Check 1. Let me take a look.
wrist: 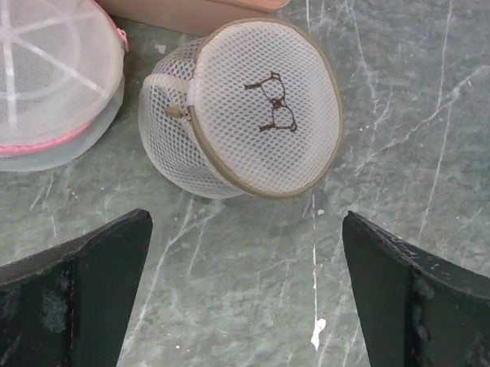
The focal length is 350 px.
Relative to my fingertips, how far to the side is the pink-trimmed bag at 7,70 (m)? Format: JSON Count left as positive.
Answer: {"left_m": 0.167}
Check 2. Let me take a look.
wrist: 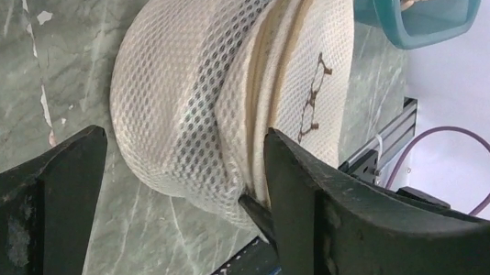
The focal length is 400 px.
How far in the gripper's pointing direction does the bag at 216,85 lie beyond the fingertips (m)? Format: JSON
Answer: {"value_m": 0.043}
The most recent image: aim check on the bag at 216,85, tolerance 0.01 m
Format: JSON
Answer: {"value": false}
